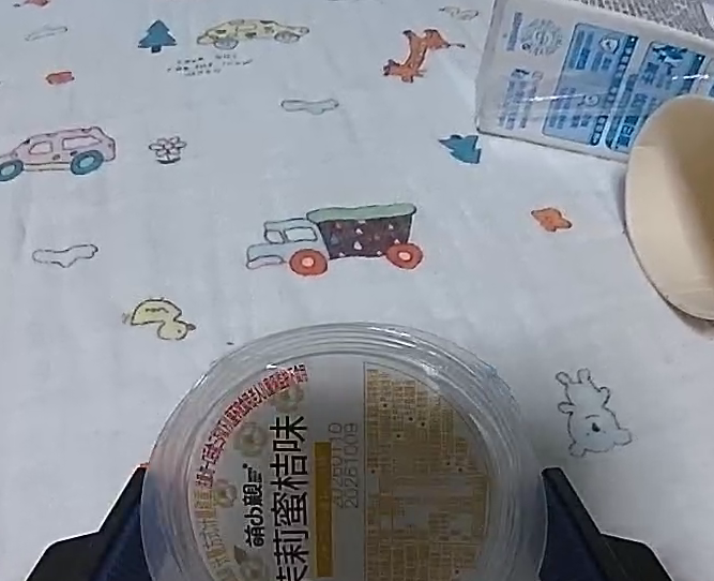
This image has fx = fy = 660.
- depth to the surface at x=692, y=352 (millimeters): 191
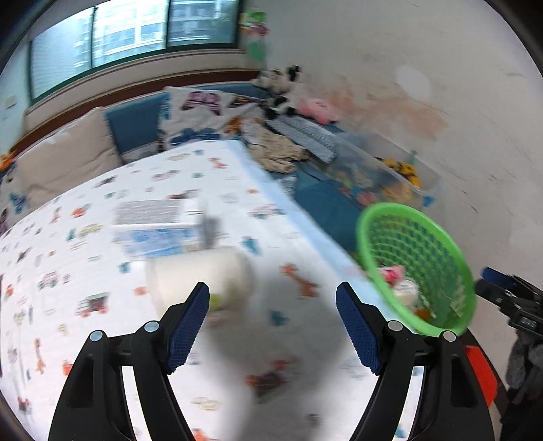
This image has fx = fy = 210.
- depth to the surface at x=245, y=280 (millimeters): 183
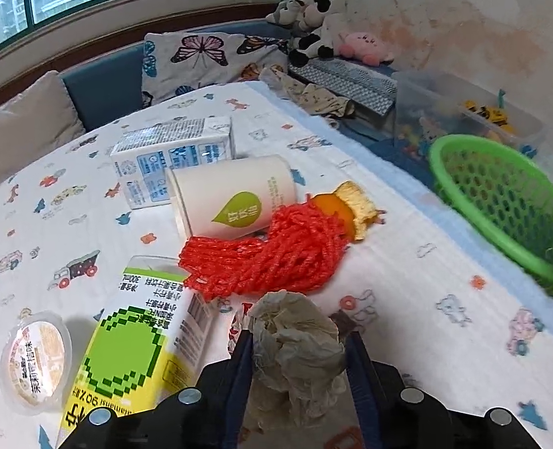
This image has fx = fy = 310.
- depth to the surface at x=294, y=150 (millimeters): 333
